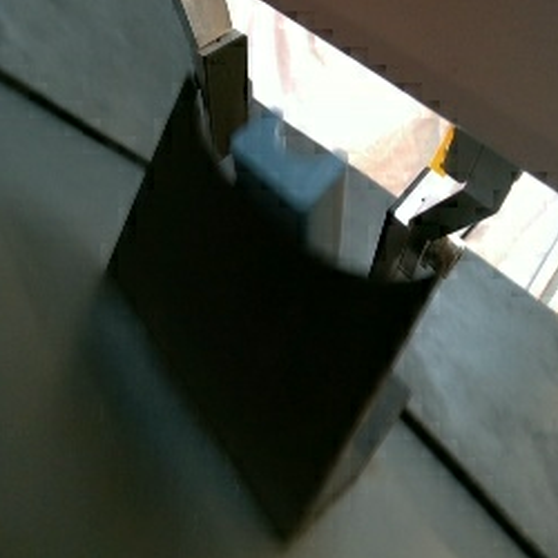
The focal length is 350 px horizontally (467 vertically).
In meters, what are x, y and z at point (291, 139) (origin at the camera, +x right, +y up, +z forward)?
(0.019, 0.159, 0.533)

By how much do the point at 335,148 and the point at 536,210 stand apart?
0.30m

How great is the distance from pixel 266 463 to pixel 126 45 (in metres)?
0.38

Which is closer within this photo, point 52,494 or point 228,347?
point 52,494

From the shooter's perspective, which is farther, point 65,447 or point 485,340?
point 485,340

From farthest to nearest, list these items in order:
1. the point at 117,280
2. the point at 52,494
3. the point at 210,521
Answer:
the point at 117,280, the point at 210,521, the point at 52,494

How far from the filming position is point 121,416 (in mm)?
98

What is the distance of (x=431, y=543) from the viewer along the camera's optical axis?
16.2 cm

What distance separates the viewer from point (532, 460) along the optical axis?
0.28 meters

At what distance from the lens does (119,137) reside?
35.4 centimetres

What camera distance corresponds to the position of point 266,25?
30.28 inches

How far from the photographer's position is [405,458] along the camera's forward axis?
23.0 cm

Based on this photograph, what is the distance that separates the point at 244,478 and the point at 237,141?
88 mm

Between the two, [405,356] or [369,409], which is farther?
[405,356]

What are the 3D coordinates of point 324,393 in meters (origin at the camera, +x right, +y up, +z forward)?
(0.014, -0.026, 0.104)

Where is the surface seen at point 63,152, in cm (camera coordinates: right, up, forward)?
(-15.2, 6.7, 24.2)

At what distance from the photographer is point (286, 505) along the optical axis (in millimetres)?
106

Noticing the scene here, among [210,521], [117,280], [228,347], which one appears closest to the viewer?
[210,521]

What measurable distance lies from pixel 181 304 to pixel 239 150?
4.9cm

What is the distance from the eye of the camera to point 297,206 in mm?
110

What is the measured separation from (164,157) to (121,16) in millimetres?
305

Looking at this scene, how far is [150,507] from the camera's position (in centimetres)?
8.2

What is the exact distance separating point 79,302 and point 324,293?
88 mm
